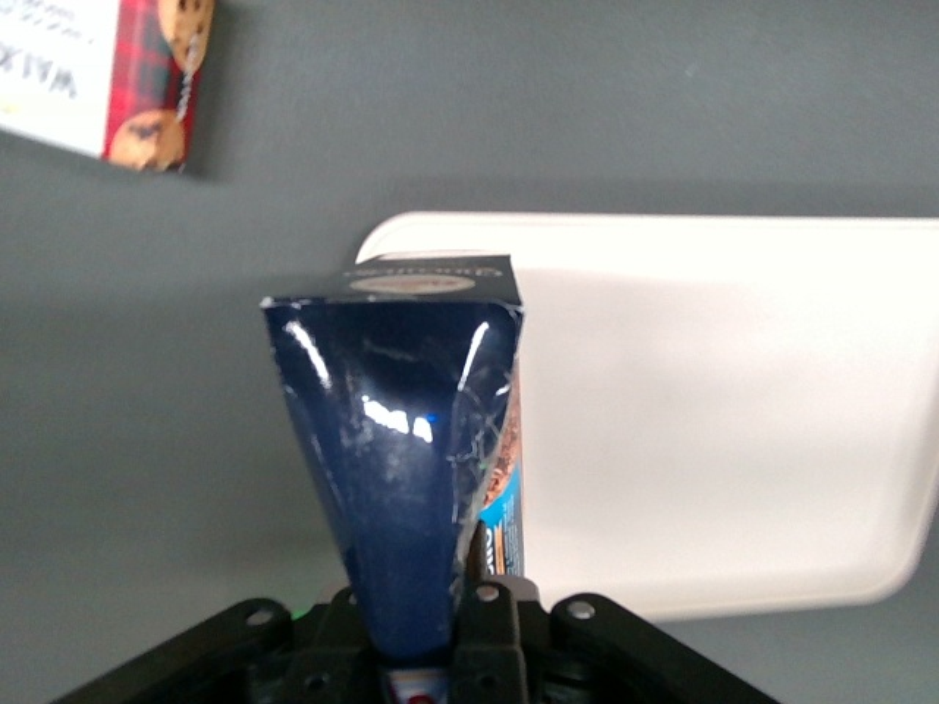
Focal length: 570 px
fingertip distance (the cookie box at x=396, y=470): 0.089m
